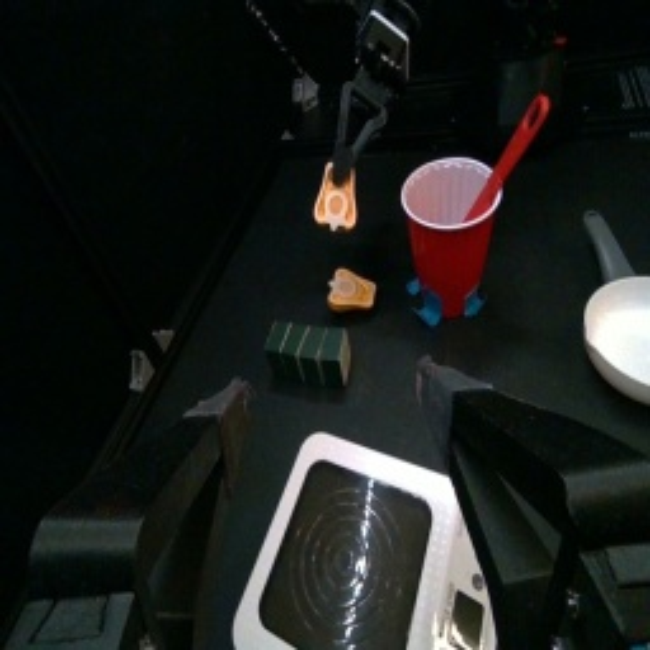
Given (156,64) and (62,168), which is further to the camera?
(156,64)

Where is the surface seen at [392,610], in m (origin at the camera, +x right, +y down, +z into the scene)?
(0.048, 0.156, 0.290)

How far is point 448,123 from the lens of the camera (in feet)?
2.168

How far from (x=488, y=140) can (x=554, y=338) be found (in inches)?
11.53

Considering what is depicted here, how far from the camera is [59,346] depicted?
0.386 m

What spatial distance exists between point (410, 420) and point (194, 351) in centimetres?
27.9

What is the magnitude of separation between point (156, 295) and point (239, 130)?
10.50 inches

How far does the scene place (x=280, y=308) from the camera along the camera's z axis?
0.513m

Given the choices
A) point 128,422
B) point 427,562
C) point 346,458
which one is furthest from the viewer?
point 128,422

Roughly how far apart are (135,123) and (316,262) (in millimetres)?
252

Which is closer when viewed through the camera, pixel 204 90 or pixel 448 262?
pixel 448 262

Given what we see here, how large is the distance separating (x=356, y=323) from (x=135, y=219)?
0.275 m

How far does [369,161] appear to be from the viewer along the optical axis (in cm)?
65.7

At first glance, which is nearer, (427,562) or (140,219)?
(427,562)

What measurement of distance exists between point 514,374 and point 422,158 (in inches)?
13.37

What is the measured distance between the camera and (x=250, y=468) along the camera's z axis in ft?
1.300

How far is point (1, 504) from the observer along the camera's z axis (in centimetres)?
34.1

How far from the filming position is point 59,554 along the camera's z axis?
6.9cm

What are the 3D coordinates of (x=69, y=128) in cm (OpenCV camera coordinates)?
(-25.4, -14.9, 39.1)

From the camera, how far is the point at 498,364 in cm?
40.1

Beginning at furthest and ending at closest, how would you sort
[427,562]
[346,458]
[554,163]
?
1. [554,163]
2. [346,458]
3. [427,562]

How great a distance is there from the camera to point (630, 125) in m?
0.563

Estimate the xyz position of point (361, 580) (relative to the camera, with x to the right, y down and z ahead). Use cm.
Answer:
(2.7, 14.7, 30.7)
